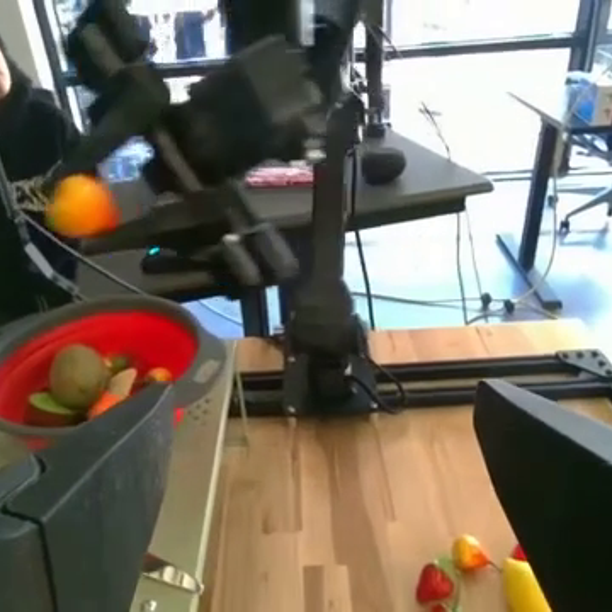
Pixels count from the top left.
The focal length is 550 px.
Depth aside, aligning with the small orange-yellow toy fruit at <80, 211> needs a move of 107 millimeters to the left and 6 millimeters up.
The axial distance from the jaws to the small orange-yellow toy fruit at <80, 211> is 165 millimeters.
